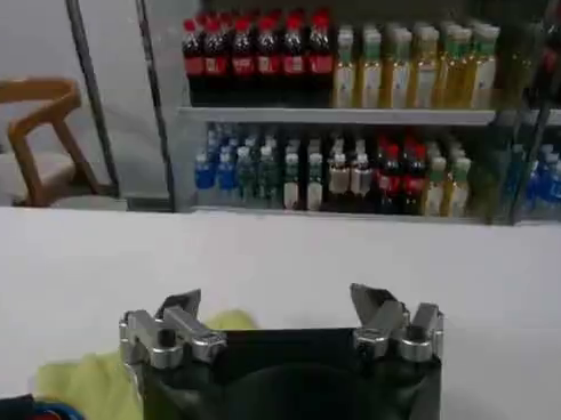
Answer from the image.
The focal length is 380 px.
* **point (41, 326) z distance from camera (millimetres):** 294
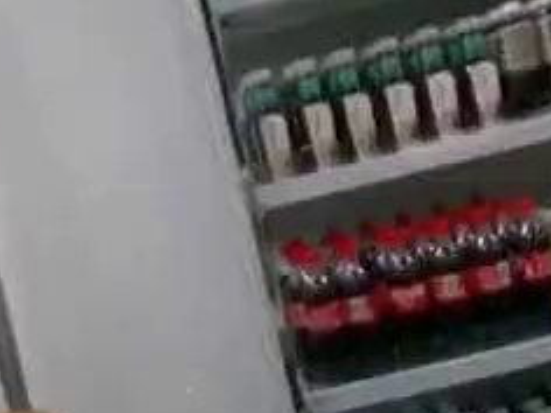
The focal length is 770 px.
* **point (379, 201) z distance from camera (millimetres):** 1660
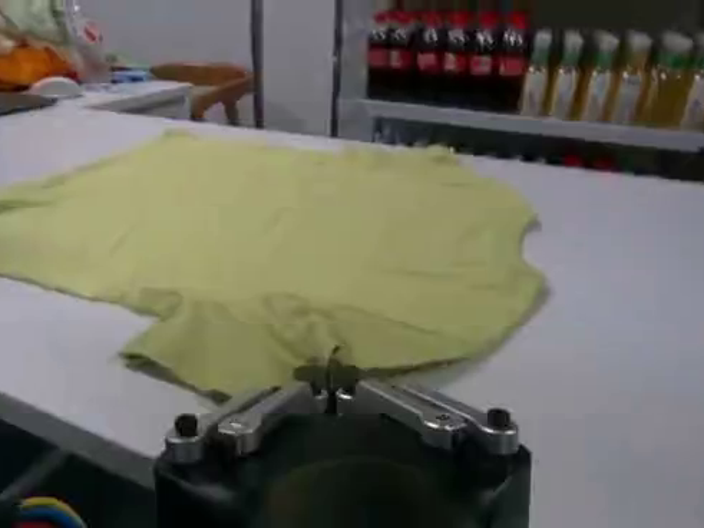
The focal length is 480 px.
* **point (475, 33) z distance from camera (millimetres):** 1283
